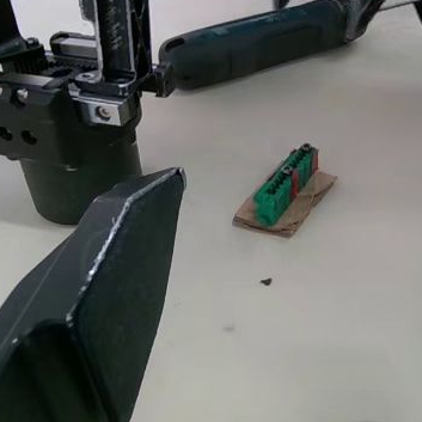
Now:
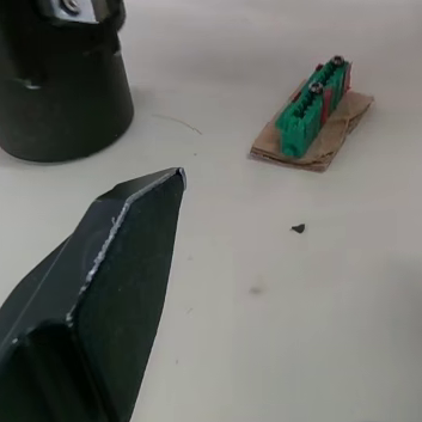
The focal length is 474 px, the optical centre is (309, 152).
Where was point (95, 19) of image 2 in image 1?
[120, 123]
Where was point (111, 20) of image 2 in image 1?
[131, 121]
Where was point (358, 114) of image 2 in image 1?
[322, 190]
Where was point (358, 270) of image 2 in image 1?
[309, 316]
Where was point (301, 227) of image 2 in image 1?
[269, 281]
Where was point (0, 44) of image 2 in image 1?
[51, 141]
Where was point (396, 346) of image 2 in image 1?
[332, 374]
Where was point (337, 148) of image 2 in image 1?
[302, 219]
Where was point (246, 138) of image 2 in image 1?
[230, 209]
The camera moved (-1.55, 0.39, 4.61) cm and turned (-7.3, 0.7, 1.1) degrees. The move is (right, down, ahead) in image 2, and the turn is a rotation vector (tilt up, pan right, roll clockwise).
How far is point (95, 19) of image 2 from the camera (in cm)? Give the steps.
In image 1: (120, 123)
Lens distortion: small
With the camera's turn undone = (120, 123) rotated by (7.3, -0.7, -1.1) degrees = (109, 65)
Parallax in y = 65 - 19 = 46 px
Pixels from centre = 65 - 152 = -87 px
Depth = (focal length · move down - pixels from centre · move ahead) / parallax = (474 · 0.39 - (-87) · 4.61) / 46 = (184.86 - (-401.07)) / 46 = 585.93 / 46 = 12.7 cm
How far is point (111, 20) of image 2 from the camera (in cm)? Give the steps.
In image 1: (131, 121)
Lens distortion: small
With the camera's turn undone = (131, 121) rotated by (7.3, -0.7, -1.1) degrees = (120, 63)
Parallax in y = 63 - 20 = 43 px
Pixels from centre = 63 - 152 = -89 px
Depth = (focal length · move down - pixels from centre · move ahead) / parallax = (474 · 0.39 - (-89) · 4.61) / 43 = (184.86 - (-410.29)) / 43 = 595.15 / 43 = 13.8 cm
